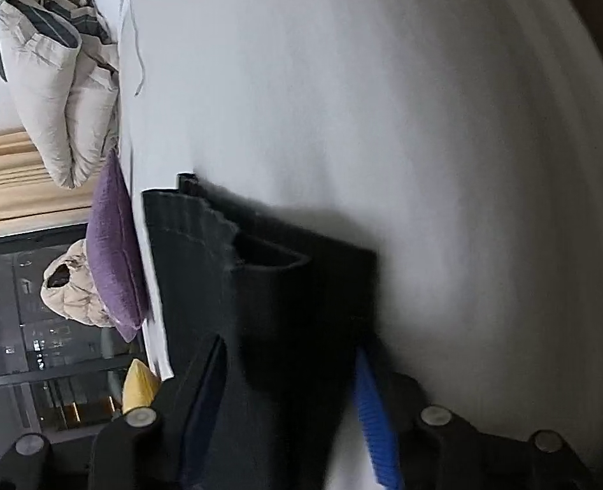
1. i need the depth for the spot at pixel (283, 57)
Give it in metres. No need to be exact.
~0.16 metres
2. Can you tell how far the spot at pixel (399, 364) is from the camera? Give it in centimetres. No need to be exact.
~13 centimetres
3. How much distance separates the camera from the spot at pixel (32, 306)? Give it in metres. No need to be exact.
~2.64 metres
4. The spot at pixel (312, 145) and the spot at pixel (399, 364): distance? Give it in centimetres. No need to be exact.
~9 centimetres
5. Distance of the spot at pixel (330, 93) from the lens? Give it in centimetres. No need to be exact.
~14 centimetres
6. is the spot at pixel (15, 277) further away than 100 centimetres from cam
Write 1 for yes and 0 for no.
1
